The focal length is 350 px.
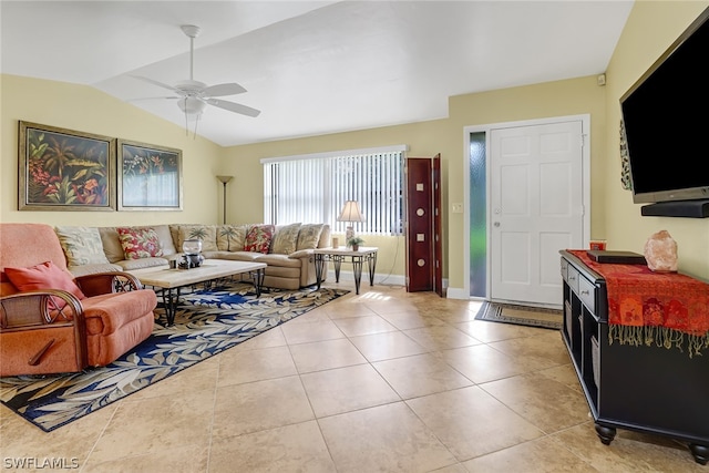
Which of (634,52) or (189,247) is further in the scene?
(189,247)

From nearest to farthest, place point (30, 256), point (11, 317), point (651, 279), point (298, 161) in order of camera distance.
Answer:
point (651, 279) → point (11, 317) → point (30, 256) → point (298, 161)

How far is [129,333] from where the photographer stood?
262cm

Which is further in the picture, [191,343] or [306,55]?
[306,55]

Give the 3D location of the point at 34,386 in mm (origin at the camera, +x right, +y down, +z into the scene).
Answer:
(-2017, 944, 2186)

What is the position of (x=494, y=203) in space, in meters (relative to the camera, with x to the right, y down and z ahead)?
(1.69, -0.40, 4.17)

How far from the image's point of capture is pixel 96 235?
455 centimetres

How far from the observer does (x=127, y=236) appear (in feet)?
15.9

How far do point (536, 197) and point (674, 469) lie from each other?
9.67 ft

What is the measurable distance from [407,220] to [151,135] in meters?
4.26

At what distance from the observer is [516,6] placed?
2762 mm

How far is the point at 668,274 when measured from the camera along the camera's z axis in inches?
65.2

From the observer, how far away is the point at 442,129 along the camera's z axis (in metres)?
5.02

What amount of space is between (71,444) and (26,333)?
1065mm

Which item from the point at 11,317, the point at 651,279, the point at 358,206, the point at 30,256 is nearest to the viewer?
the point at 651,279

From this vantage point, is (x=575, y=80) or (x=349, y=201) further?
(x=349, y=201)

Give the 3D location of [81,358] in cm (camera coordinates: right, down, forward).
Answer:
(-181, 81, 229)

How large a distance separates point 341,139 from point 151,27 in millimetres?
3157

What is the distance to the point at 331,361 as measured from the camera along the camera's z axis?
255 cm

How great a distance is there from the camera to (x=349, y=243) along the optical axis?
5043 millimetres

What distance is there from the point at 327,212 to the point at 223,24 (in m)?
3.37

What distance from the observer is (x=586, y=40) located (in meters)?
3.12

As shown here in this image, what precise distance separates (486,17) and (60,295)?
12.5 ft
